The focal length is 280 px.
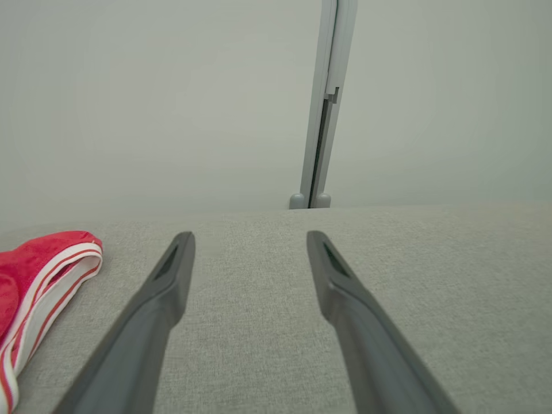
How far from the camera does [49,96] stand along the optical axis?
555 mm

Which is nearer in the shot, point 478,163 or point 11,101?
point 11,101

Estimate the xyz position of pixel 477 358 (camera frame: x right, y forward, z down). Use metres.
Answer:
(0.153, 0.212, 0.115)

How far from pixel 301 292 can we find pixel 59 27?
65.4 centimetres

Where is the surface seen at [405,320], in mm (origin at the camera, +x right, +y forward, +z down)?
(110, 240, 96)

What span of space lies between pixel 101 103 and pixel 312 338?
63.3 centimetres

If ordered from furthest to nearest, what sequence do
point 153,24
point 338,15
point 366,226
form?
point 338,15 → point 153,24 → point 366,226

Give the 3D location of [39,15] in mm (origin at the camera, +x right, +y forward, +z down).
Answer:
(-440, 489, -359)

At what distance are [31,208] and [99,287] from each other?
0.606 meters

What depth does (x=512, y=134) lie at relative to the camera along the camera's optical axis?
79.6 centimetres

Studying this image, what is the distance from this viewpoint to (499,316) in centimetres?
25.0

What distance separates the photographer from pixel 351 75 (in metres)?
0.652

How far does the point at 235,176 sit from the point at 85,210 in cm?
39.7

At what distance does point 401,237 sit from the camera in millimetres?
364

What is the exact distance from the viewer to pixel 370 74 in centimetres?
65.7

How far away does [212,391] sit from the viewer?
0.582 ft

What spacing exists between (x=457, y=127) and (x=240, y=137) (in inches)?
22.14

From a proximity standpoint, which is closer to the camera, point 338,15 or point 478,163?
point 338,15

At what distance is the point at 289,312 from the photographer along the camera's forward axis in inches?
9.41

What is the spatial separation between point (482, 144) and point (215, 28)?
74.6 centimetres

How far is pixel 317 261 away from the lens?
9.2 cm

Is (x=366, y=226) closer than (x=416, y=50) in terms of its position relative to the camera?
Yes

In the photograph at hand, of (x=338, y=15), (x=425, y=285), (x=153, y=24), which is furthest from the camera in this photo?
(x=338, y=15)
